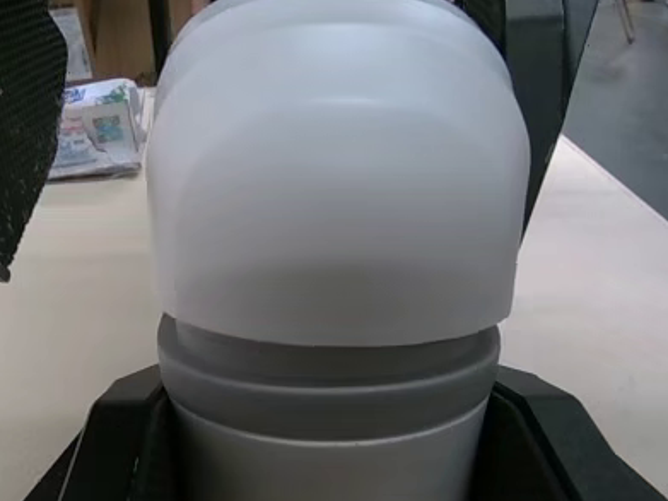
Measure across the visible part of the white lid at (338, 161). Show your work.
Actual span ≈ 4.0 cm
Opposite edges: (147, 161), (527, 161)
Span in pixels = 527 − 147 = 380 px
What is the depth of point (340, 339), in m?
0.066
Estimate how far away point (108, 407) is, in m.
0.078
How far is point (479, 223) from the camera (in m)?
0.066
